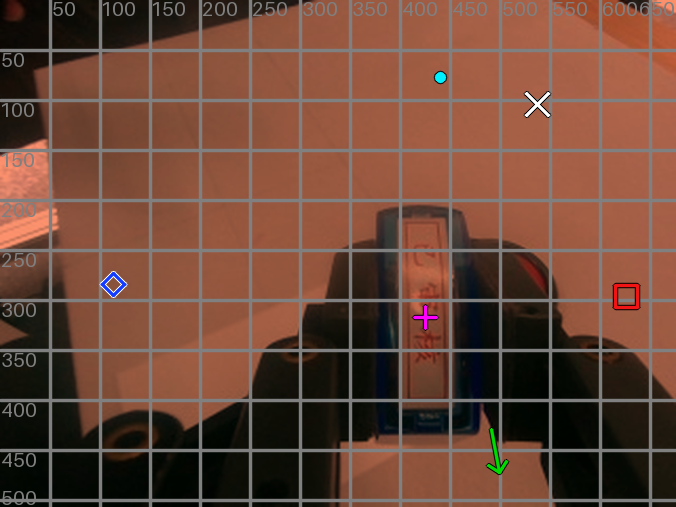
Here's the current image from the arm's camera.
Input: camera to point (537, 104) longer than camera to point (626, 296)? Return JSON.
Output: {"value": true}
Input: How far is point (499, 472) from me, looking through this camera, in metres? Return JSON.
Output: {"value_m": 0.206}
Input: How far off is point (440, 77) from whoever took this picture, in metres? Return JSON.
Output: {"value_m": 0.396}
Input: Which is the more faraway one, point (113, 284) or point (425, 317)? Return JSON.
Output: {"value": "point (113, 284)"}
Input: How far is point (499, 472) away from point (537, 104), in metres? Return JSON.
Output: {"value_m": 0.288}
